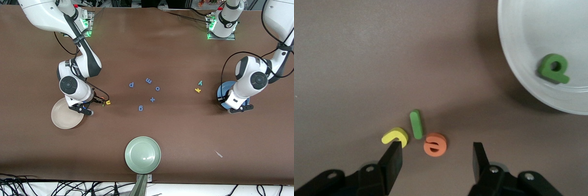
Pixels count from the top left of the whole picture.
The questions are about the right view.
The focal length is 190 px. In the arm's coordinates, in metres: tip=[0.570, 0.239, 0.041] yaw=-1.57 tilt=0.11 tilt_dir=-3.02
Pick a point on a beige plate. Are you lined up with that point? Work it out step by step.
Beige plate: pixel (522, 28)
Spot straight below the gripper: (440, 127)
Gap right in the picture: about 0.081 m
Gap up in the picture: about 0.104 m
Picture right, in the arm's axes = (cos(yaw), sin(yaw)) = (cos(-1.57), sin(-1.57)) = (0.001, -1.000)
Picture up, in the arm's axes = (-sin(yaw), cos(yaw)) = (1.000, 0.001)
Move = gap right * picture right + gap up * picture up = 0.081 * (0.001, -1.000) + 0.104 * (1.000, 0.001) = (0.104, -0.081) m
New position = tip + move = (0.570, 0.239) + (0.104, -0.081) = (0.674, 0.158) m
Distance to move = sqrt(0.104^2 + (-0.081)^2) = 0.132 m
Lined up (within 0.02 m)? 0.132 >= 0.02, so no
